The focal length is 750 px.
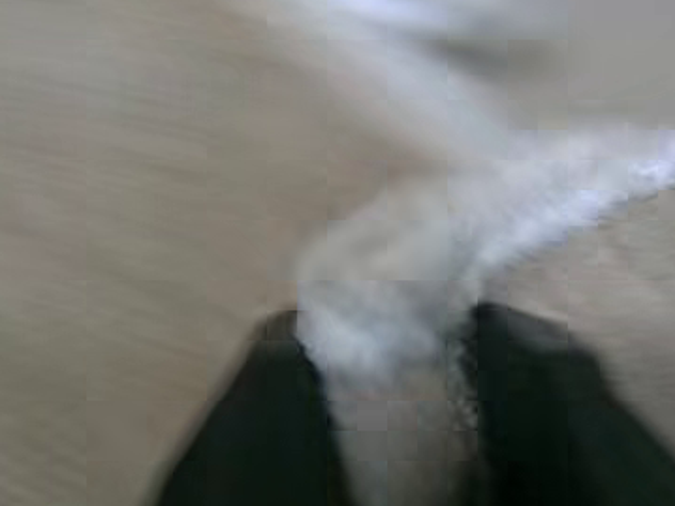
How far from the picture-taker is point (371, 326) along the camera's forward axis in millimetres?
79

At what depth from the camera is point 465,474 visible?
0.078 meters

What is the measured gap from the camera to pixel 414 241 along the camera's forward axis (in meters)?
0.090

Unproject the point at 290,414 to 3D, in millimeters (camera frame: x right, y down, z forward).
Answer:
(-5, 16, 71)

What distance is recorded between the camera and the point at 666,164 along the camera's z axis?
10.1 cm

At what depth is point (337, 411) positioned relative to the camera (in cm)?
7.6

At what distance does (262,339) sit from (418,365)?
0.018 meters

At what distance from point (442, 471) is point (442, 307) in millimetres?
18

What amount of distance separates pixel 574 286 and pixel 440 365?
2.4cm

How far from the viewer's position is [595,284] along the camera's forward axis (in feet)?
0.307

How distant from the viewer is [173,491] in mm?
67

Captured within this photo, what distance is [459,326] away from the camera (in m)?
0.080

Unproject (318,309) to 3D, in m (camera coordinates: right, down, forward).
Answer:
(-0.002, 0.006, 0.082)

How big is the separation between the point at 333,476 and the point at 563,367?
0.082ft

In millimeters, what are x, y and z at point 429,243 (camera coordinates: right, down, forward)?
(11, -1, 89)

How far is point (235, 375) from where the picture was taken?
2.91 inches

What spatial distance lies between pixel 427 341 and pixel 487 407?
0.40 inches
